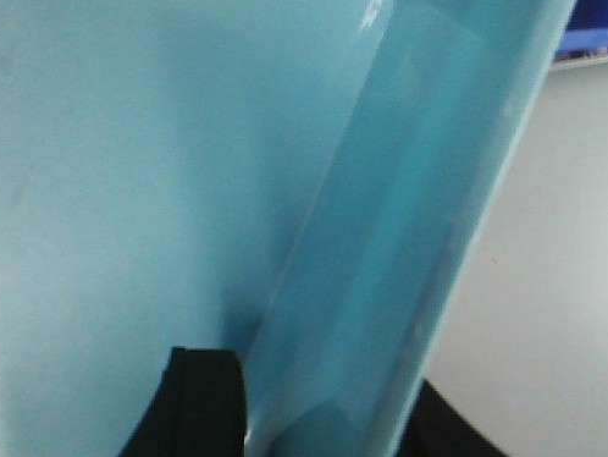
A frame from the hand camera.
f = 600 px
How much more depth does point <109, 296> have than point <375, 396>? Measure in mm.
72 mm.
How far off is point <177, 235> from point <136, 65>? Measure in mm.
43 mm.
Does point <278, 434> fall at a range of less than 46 mm from the camera? Answer yes or no.
No.
Depth reading at point <421, 136>? Measure in mm.
116 mm.
Point <421, 136> to point <162, 136>, how far? Measure in mm.
68 mm.
From this vantage point, how far off is point <177, 235>? Measure in mm.
155 mm.
Please report the distance between the lens and point <136, 65>. Measure in mm.
147 mm.
